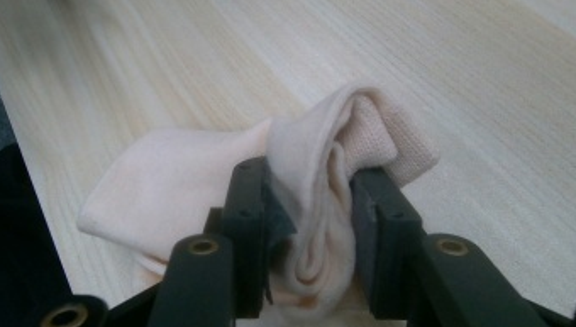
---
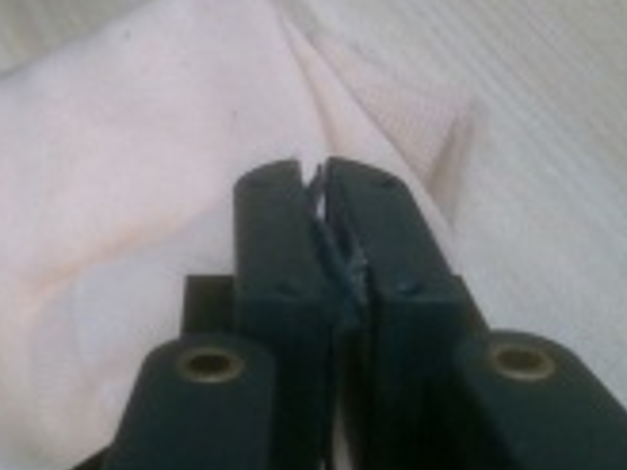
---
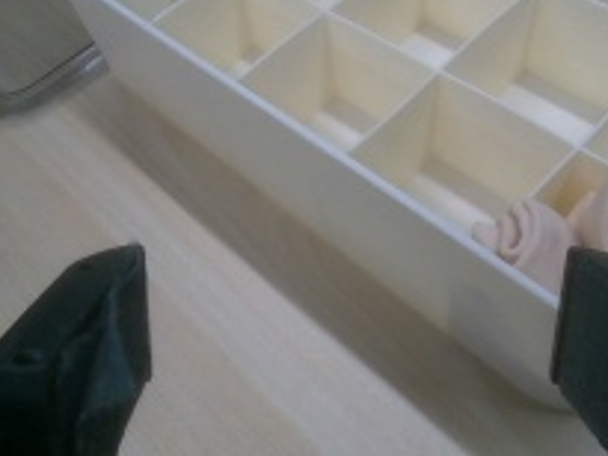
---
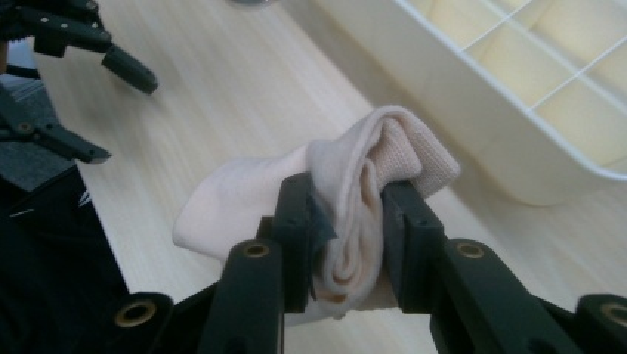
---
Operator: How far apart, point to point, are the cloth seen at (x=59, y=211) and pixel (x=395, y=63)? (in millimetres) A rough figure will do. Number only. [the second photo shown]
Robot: 70
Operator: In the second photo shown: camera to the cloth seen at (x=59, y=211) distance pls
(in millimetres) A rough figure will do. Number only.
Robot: 134
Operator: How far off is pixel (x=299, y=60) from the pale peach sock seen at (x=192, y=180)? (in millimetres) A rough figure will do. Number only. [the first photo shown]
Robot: 75
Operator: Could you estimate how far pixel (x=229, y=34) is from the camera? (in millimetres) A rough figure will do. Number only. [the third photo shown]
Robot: 311
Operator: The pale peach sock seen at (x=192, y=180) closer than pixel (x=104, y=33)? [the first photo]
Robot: yep
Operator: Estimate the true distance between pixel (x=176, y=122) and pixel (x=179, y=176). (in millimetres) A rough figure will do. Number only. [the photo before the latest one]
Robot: 26
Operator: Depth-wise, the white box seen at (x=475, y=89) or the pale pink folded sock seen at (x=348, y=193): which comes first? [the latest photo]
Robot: pale pink folded sock
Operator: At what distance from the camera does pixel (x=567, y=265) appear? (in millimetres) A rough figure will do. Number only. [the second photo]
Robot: 146
